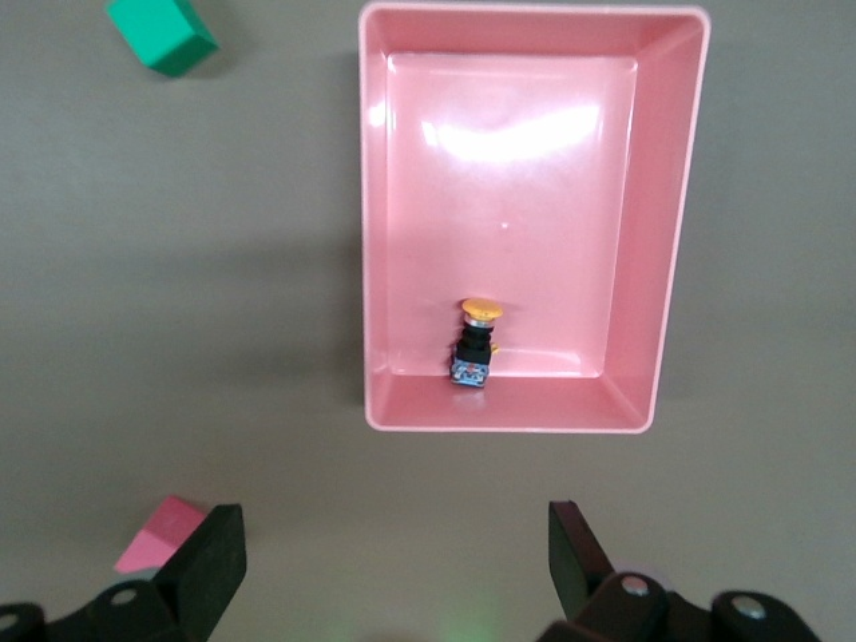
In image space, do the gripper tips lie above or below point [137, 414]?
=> Below
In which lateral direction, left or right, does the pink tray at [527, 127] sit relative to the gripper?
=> Right
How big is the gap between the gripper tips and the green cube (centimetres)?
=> 41.4 centimetres
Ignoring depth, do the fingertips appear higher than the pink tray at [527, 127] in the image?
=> No
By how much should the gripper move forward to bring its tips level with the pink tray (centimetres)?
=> 32.0 centimetres
